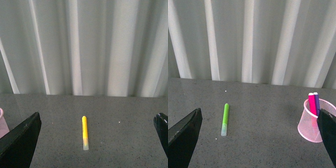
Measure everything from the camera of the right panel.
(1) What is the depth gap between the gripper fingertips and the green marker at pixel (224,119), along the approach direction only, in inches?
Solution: 10.4 inches
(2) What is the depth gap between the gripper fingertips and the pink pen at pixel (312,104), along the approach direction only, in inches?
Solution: 8.9 inches
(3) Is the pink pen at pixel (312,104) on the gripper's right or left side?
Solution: right
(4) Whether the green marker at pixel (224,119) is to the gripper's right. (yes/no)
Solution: no
